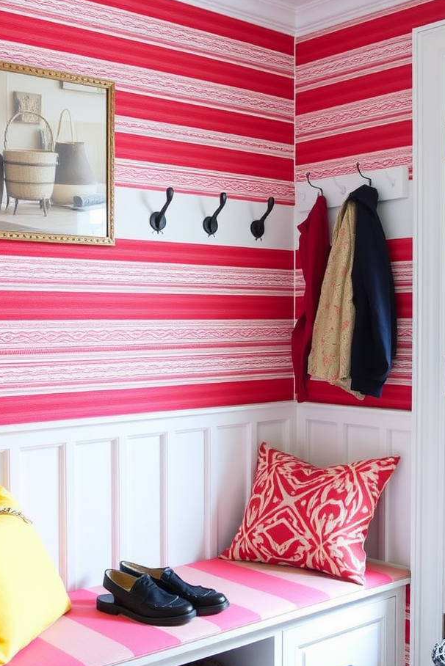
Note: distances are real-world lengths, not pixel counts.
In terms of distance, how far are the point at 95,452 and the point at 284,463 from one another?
0.70 meters

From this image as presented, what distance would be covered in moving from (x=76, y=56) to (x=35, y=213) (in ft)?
1.65

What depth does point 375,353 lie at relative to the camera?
2.94 metres

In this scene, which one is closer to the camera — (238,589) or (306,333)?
(238,589)

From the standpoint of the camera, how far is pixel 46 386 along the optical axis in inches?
103

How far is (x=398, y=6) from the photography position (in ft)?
9.88

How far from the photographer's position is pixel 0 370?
8.26 ft

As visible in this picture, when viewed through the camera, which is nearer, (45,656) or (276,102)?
(45,656)

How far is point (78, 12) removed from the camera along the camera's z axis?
2.72 meters

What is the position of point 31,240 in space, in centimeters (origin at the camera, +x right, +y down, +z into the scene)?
(-55, -26, 258)

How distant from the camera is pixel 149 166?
2.90 m

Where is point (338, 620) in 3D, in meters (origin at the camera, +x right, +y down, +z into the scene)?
(0.35, 0.87, 2.67)

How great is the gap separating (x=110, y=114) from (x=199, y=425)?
3.43 feet

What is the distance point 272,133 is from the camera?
3299 mm

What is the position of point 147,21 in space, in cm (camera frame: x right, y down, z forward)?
(-24, -99, 290)

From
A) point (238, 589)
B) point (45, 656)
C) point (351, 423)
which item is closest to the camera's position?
point (45, 656)

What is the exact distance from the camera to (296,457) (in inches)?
126

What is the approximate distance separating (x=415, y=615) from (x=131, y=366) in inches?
48.1

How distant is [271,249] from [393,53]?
2.57ft

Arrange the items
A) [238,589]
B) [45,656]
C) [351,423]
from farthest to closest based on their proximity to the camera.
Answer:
[351,423] → [238,589] → [45,656]

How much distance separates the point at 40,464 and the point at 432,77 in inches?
67.2

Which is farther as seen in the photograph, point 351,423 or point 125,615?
point 351,423

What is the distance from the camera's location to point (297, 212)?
3.36 metres
